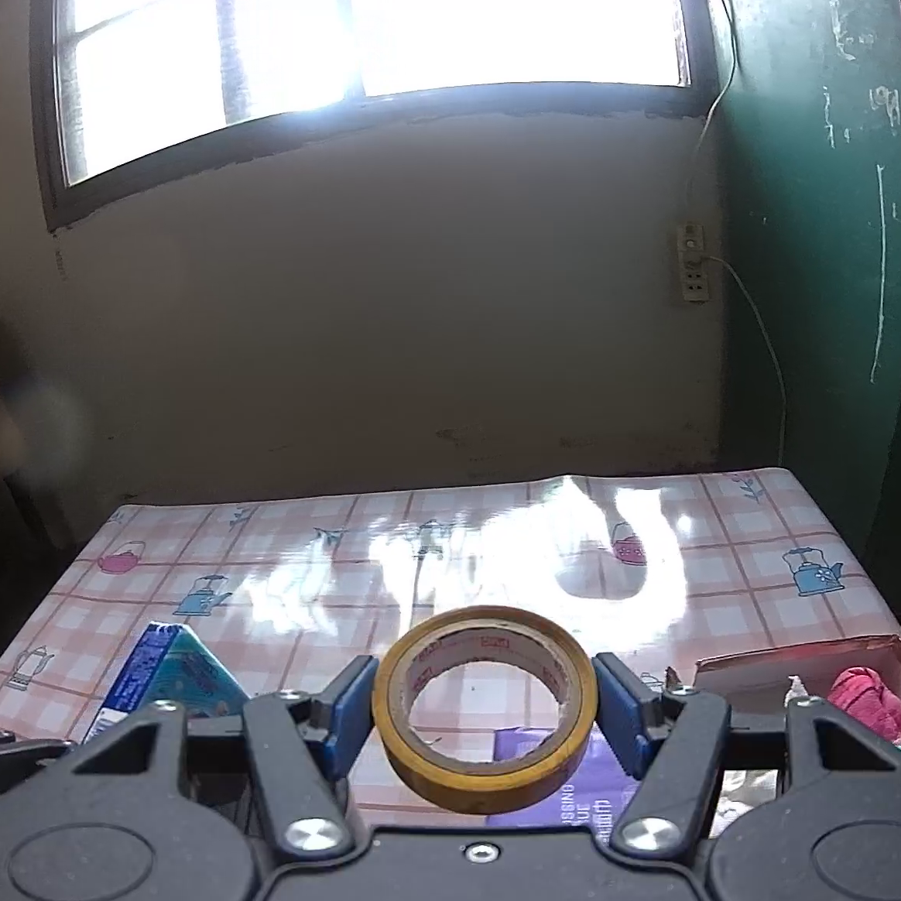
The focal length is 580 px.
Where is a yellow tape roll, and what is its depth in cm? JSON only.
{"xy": [511, 636], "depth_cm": 14.7}
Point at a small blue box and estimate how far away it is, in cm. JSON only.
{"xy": [171, 664], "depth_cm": 16.1}
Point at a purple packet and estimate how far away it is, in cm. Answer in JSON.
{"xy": [597, 790], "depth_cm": 26.1}
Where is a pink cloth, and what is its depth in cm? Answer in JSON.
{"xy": [859, 693], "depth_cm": 30.6}
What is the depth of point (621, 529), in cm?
56.7
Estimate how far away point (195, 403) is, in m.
1.161
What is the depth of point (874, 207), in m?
0.543
